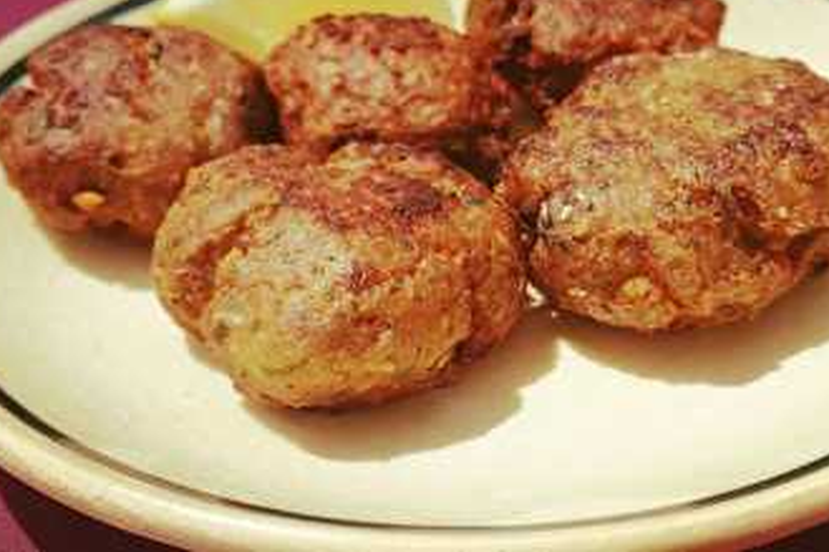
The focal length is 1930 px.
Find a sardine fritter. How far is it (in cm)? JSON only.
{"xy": [338, 270], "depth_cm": 27.7}
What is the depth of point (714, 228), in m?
0.288
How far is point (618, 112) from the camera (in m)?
0.306
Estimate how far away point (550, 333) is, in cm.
30.6
